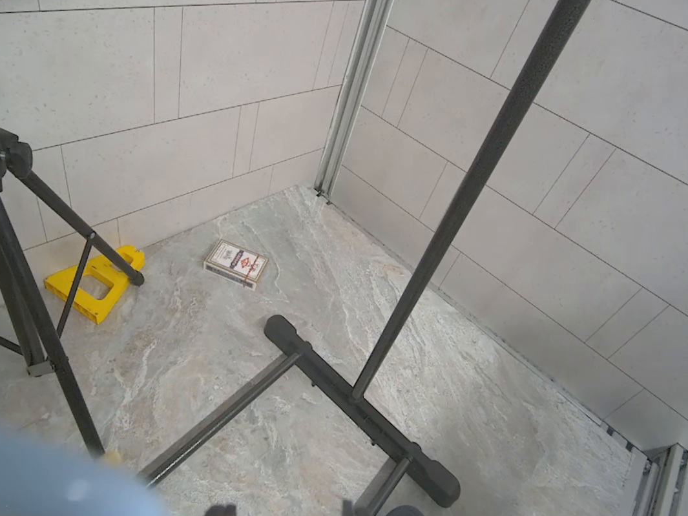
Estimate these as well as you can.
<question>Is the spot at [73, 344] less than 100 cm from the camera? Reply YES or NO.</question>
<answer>YES.</answer>
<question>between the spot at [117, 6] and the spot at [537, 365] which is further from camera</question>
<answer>The spot at [537, 365].</answer>
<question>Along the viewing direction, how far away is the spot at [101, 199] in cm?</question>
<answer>56.4 cm.</answer>
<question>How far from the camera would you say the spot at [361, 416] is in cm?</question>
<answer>56.1 cm.</answer>
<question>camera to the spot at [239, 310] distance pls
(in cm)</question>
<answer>63.4 cm.</answer>
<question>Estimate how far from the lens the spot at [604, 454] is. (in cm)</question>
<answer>66.8 cm.</answer>
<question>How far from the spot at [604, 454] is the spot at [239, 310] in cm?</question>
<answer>57.0 cm.</answer>
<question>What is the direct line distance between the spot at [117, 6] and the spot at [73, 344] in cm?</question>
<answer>37.8 cm.</answer>
